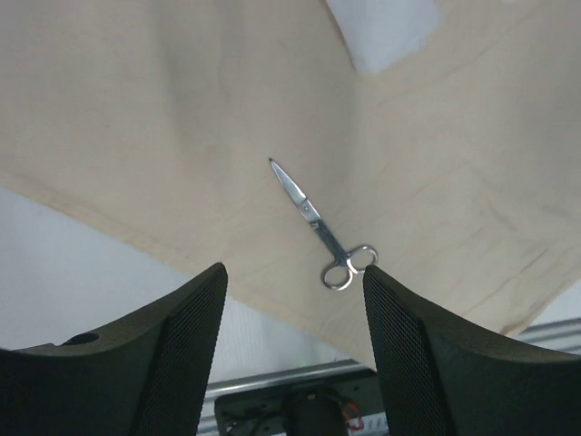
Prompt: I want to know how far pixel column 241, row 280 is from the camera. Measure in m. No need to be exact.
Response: 0.29

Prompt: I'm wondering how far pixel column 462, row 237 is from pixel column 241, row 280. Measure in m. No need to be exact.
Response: 0.20

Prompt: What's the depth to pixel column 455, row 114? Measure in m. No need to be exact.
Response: 0.26

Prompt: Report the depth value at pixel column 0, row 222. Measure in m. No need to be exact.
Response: 0.24

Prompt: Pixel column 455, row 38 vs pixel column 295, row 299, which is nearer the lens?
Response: pixel column 455, row 38

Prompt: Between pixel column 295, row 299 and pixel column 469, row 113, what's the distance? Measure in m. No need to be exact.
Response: 0.21

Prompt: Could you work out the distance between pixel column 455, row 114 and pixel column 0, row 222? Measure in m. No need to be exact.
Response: 0.33

